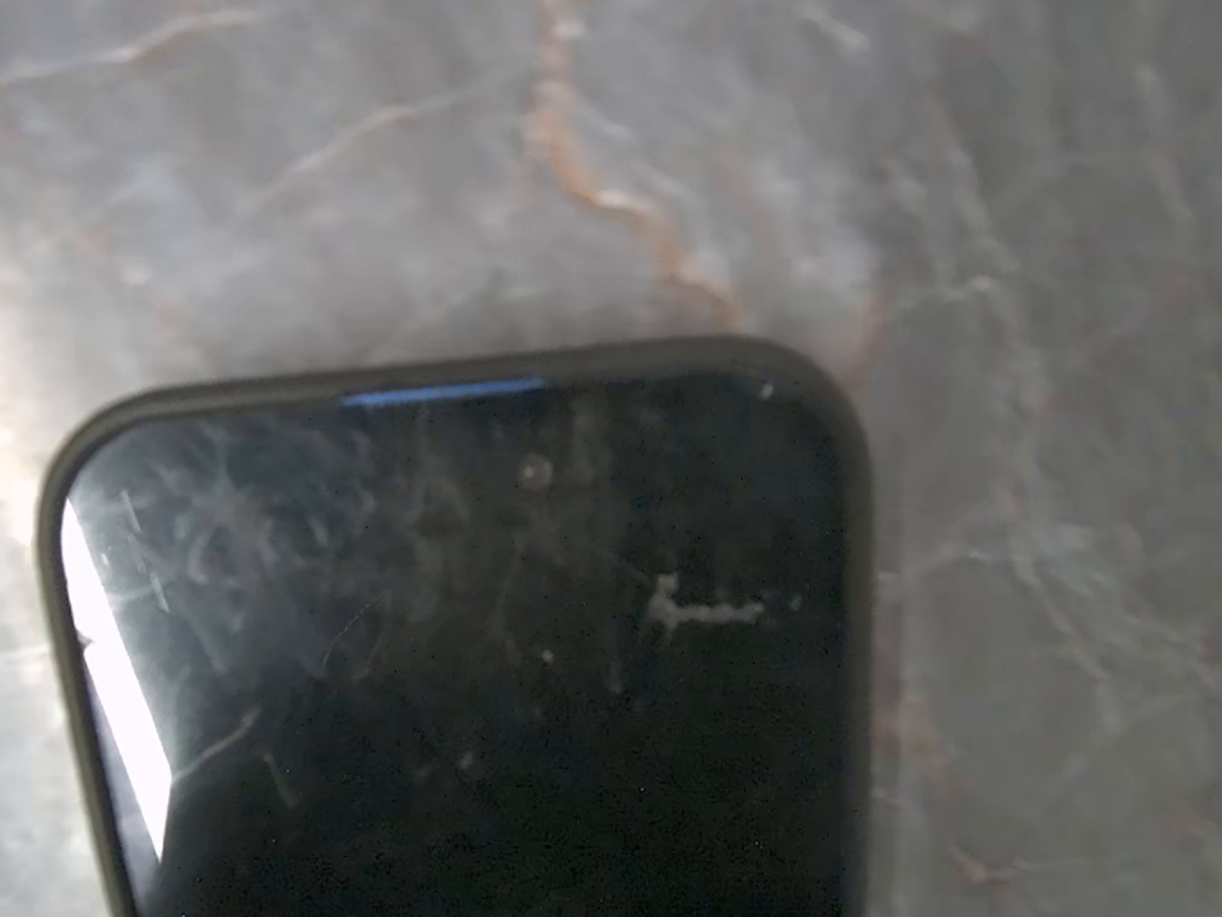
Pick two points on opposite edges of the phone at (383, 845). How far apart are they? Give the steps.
Real size ≈ 8.2 cm
Endpoints: (99, 845), (858, 845)
Size in the image = 858 - 99 = 759 px
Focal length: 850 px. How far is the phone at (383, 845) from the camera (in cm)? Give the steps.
Depth = focal length * real size / size in the image = 850 * 8.2 / 759 = 9.2 cm
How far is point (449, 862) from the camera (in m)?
0.090
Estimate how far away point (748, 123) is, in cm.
7.8
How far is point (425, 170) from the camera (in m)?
0.079
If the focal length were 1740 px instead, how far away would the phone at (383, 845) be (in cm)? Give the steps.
Depth = focal length * real size / size in the image = 1740 * 8.2 / 759 = 18.8 cm
